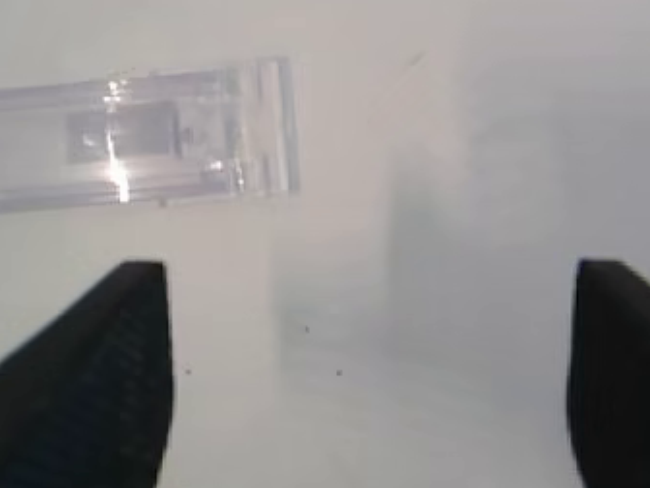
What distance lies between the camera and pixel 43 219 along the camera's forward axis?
26.7 centimetres

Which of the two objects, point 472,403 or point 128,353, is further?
point 472,403

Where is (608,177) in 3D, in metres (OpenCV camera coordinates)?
(0.079, -0.018, 0.260)

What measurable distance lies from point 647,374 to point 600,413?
1.7 centimetres

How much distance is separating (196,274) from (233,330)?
0.02 metres

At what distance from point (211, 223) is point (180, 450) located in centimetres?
6.2

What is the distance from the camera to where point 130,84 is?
0.865ft

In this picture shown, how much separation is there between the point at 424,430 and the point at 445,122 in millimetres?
84

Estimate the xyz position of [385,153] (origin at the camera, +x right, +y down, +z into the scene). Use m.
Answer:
(0.017, -0.025, 0.262)

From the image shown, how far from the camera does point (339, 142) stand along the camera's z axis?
0.26 m

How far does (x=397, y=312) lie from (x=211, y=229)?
56mm

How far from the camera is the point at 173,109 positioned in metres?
0.26

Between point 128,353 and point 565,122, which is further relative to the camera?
point 565,122

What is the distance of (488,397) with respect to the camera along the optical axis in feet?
0.87

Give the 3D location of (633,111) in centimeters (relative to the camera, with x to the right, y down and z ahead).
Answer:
(8.6, -3.7, 25.8)

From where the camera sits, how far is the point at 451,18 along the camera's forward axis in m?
0.26

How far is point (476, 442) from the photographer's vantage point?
264 mm

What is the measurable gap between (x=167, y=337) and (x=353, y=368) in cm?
14.7

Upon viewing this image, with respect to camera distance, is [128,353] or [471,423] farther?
[471,423]

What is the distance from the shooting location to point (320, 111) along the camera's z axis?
0.26 metres

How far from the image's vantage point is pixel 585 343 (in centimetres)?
11.5
